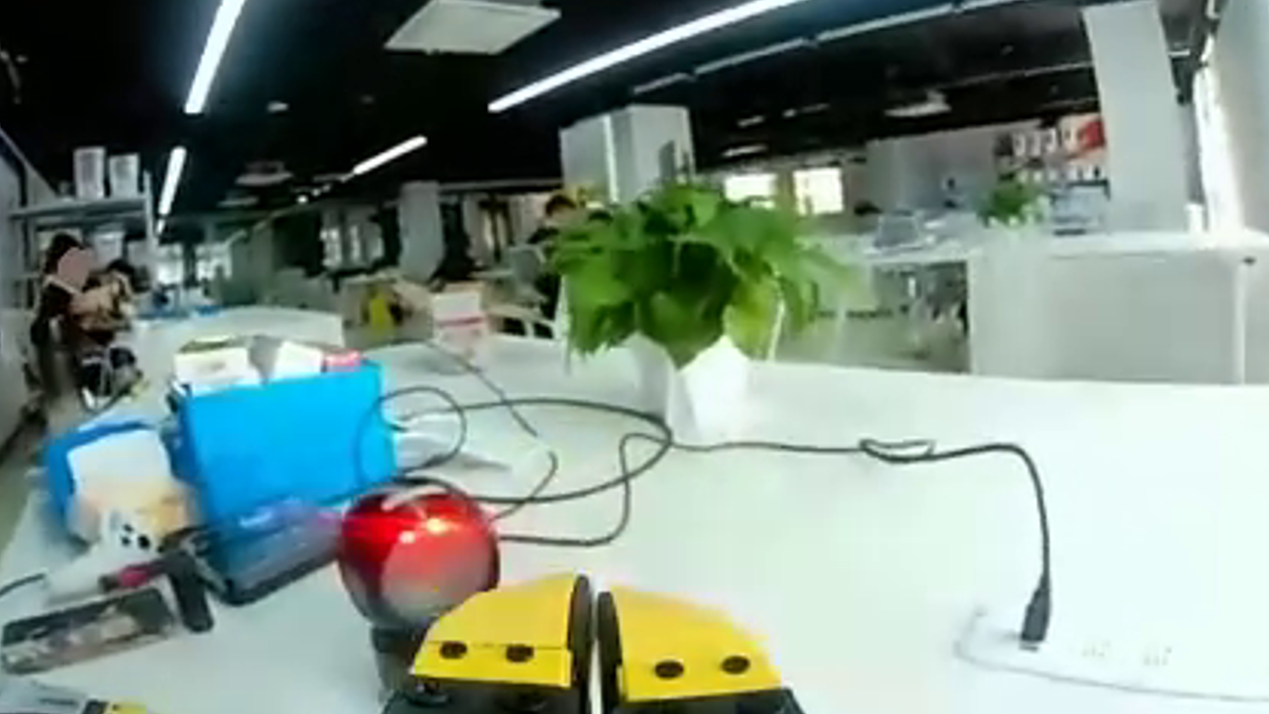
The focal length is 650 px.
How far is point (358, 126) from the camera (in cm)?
542.1
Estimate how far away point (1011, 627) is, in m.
0.30
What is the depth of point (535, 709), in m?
0.07
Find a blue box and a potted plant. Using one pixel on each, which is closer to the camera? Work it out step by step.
Blue box: at (282, 434), depth: about 55.9 cm
Potted plant: at (684, 282), depth: about 73.0 cm
Comparison: 55.9 < 73.0
Closer: blue box
